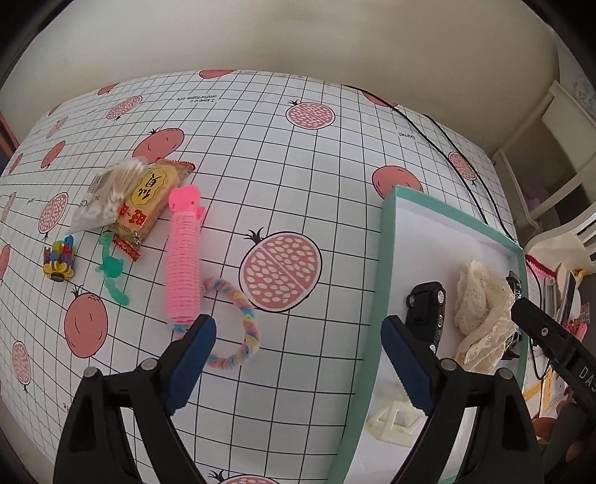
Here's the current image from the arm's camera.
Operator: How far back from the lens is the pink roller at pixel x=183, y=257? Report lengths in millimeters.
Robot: Around 140 millimeters.
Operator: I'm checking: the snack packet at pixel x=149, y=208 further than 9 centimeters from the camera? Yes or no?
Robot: yes
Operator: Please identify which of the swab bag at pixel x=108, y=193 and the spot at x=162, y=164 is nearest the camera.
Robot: The swab bag at pixel x=108, y=193, by the look of it.
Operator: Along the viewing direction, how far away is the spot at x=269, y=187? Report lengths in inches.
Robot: I'd estimate 8.2 inches.
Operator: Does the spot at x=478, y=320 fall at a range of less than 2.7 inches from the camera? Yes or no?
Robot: no
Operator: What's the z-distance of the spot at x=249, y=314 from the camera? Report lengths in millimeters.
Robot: Somewhere near 149 millimeters.
